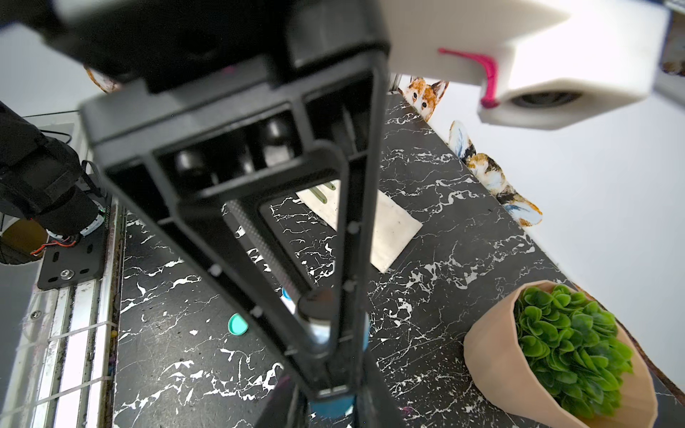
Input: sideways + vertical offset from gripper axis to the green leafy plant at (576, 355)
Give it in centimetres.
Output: right by 24.5, down by 13.6
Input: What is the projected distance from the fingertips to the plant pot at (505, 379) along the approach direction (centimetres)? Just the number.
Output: 9.3
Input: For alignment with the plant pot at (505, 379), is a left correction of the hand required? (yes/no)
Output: No
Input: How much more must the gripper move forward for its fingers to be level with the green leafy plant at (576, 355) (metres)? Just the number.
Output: 0.097
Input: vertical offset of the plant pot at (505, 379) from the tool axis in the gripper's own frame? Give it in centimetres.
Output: down by 16.9
